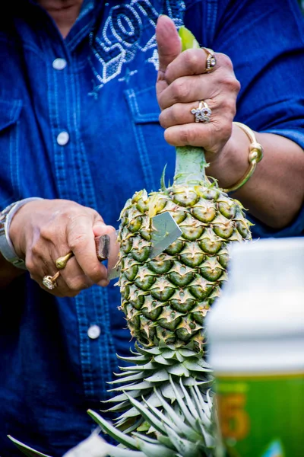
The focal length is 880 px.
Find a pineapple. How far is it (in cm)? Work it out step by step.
Location: (173, 311)
Opposite edges: (155, 453), (189, 147)
Size in pixels = √((189 − 155)² + (453 − 147)²) = 308 px
Actual size ≈ 25.2 cm
Depth = focal length × actual size ÷ size in pixels = 880 × 25.2 ÷ 308 = 72.0 cm
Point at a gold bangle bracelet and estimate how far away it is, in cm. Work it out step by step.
Location: (251, 157)
Opposite edges: (241, 186), (251, 130)
Size in pixels = √((251 − 241)² + (186 − 130)²) = 57 px
Actual size ≈ 5.6 cm
Depth = focal length × actual size ÷ size in pixels = 880 × 5.6 ÷ 57 = 86.5 cm
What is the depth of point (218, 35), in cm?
102.0
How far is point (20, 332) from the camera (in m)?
1.01
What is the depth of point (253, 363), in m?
0.47
